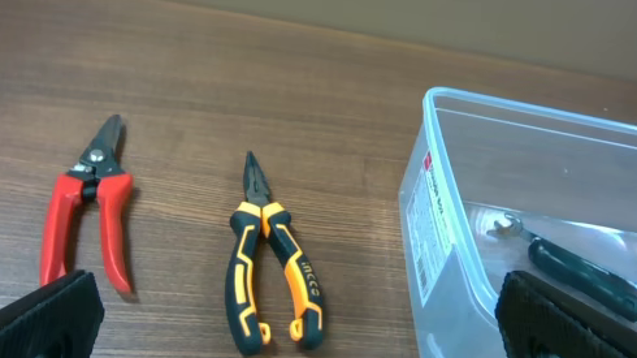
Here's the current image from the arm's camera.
Measured at the fingertips, my distance to the container seen at <606, 184> is 13.7 inches.
